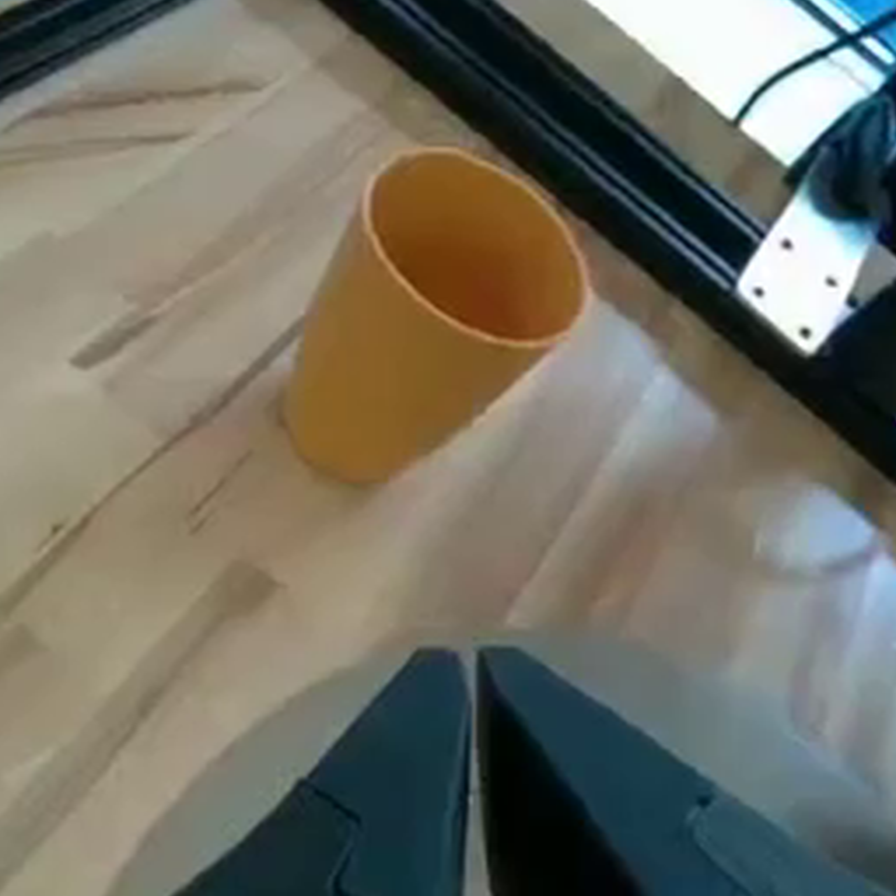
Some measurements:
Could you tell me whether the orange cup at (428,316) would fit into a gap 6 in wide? yes
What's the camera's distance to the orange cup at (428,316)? 32.7 cm
